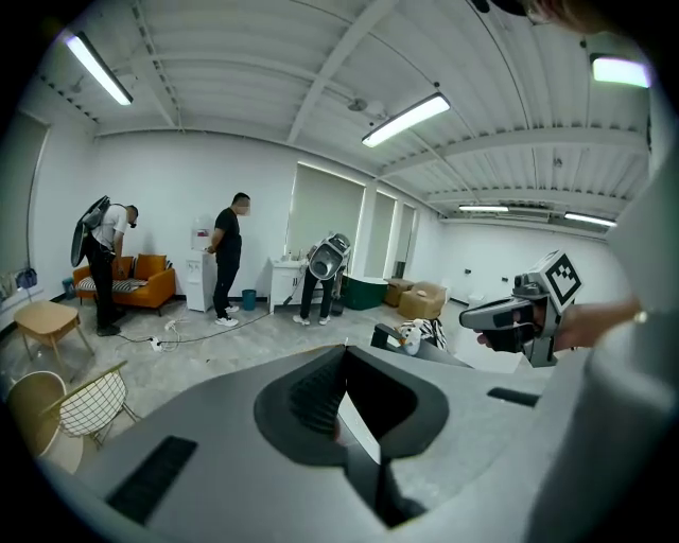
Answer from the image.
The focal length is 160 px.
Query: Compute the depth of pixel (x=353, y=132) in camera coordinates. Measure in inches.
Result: Approximately 75.0 in.
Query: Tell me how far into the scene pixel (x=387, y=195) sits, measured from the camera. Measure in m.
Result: Pixel (x=387, y=195) sits about 3.491 m away.
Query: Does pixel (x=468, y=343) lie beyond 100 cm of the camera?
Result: Yes
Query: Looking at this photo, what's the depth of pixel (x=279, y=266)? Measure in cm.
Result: I'd say 215.4 cm.
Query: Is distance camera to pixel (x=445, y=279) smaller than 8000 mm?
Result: Yes
